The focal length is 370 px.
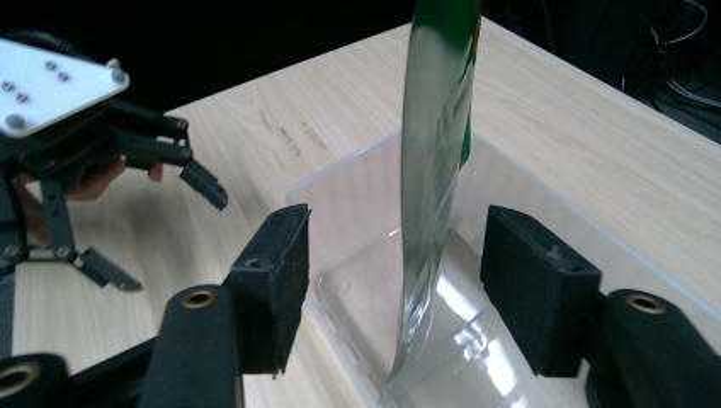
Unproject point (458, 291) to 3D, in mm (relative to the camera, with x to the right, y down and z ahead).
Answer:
(72, 64, 271)

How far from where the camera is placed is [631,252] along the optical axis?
18.3cm

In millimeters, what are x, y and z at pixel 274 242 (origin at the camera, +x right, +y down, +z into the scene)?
(-18, 8, 78)

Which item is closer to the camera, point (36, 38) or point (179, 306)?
point (179, 306)

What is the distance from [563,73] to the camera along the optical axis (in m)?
0.430

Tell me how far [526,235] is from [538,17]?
143.7cm

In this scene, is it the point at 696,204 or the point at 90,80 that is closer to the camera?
the point at 90,80

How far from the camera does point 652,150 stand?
0.347m

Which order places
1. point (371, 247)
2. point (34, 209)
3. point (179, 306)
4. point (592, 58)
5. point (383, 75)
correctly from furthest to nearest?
1. point (592, 58)
2. point (383, 75)
3. point (371, 247)
4. point (34, 209)
5. point (179, 306)

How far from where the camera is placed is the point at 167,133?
0.884ft

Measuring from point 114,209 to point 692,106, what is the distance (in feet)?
5.864

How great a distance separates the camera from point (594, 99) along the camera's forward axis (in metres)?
0.397

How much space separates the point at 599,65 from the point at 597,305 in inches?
54.39

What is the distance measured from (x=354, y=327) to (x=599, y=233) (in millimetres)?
163

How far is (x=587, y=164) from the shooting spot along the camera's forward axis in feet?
1.120

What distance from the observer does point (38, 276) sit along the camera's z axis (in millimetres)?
307

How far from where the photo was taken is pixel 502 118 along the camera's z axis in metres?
0.389

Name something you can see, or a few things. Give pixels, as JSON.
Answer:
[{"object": "packet", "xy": [437, 170]}]
